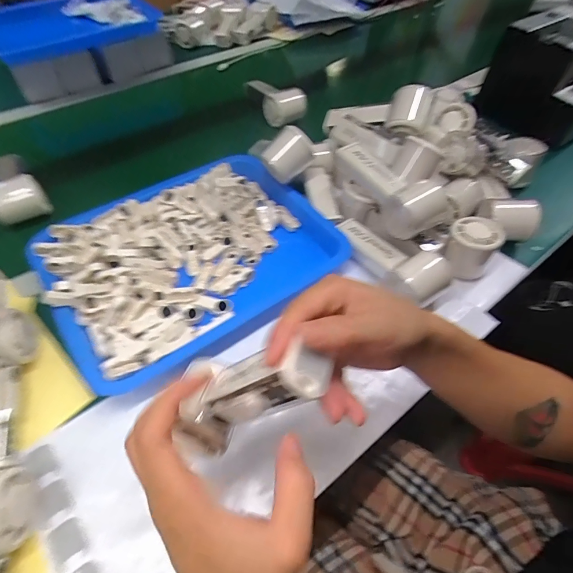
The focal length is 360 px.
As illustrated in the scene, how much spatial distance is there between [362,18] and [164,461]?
1.22 metres

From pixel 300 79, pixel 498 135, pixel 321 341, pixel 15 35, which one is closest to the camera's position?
pixel 321 341

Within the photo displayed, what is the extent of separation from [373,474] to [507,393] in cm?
26.2

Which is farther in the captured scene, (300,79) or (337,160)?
(300,79)

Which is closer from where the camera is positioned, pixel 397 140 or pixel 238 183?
pixel 397 140

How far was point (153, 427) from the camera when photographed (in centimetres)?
18.5

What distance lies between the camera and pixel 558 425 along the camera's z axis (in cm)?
31.5

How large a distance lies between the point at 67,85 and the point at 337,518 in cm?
93.7

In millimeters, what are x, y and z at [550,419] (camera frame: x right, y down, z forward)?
(230, 115, 314)

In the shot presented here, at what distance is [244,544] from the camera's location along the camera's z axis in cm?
17.4

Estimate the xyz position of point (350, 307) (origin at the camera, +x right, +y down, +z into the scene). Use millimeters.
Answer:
(42, 14, 238)

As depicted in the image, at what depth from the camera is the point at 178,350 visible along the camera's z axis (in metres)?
0.36

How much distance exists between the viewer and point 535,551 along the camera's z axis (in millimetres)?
391

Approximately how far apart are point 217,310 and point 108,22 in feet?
2.61

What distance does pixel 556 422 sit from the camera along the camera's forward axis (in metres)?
0.31

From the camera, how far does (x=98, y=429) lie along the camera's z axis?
0.34 metres

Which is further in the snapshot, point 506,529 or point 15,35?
point 15,35

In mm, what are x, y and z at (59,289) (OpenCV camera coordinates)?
(-244, 3, 388)

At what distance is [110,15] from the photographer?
80.5cm

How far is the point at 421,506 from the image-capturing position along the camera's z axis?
45.5cm

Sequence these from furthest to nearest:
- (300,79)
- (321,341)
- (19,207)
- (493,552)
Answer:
(300,79)
(19,207)
(493,552)
(321,341)

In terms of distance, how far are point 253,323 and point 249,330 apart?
1.0 centimetres

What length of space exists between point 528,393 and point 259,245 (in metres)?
0.33
